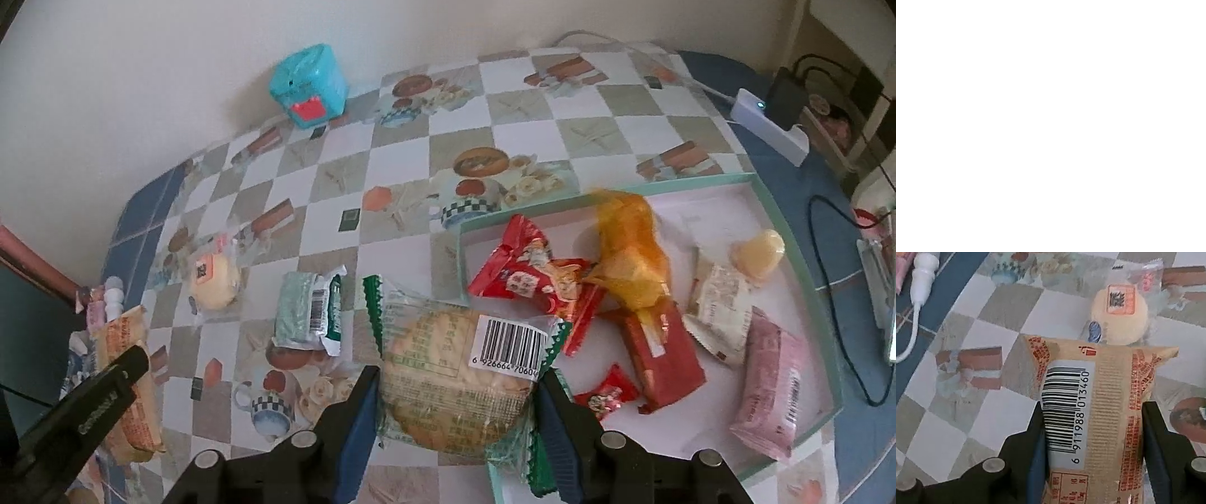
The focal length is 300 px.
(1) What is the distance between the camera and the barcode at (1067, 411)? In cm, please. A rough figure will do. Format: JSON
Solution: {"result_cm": 10}
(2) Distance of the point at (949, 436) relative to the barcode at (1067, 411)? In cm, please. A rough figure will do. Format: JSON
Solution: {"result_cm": 23}
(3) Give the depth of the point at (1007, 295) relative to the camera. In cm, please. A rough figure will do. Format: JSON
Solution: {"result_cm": 35}
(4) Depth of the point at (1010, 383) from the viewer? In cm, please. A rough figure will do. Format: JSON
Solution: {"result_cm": 30}
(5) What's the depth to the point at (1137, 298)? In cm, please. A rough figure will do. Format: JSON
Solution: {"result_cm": 25}
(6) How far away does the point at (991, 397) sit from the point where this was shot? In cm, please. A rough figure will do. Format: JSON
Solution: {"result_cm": 30}
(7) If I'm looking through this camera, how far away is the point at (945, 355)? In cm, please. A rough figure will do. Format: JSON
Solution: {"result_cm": 34}
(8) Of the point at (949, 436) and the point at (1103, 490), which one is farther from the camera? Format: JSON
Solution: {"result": "point at (949, 436)"}
